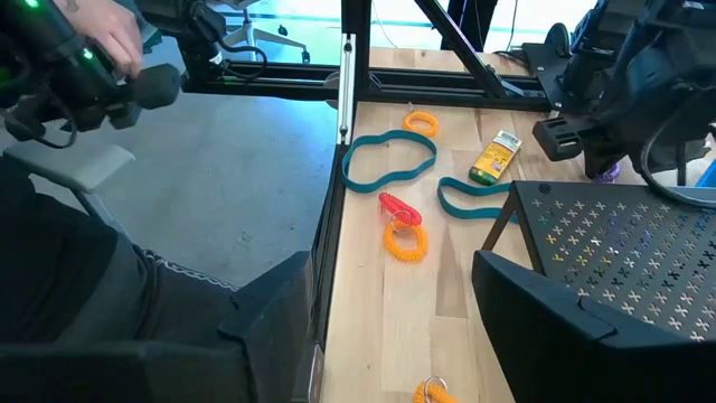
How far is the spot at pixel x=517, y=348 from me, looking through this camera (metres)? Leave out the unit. 0.082
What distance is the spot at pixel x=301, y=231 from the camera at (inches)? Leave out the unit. 56.1
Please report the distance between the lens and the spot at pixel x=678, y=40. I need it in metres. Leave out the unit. 0.284
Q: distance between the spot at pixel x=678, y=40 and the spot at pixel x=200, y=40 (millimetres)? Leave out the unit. 556
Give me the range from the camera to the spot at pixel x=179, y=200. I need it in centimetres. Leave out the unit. 151.7
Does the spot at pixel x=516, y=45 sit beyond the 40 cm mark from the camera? Yes.
